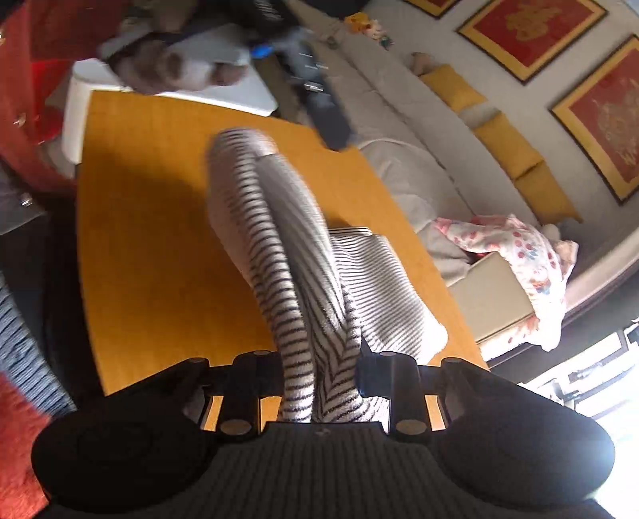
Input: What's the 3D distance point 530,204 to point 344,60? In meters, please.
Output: Estimated: 1.613 m.
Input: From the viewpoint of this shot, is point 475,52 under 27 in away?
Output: no
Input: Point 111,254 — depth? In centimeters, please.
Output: Maybe 19.6 cm.
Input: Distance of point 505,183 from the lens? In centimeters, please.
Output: Estimated at 133.6 cm.
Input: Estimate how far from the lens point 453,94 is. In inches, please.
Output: It's about 60.3 in away.
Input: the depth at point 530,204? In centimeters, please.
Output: Point 530,204 sits about 129.0 cm away.
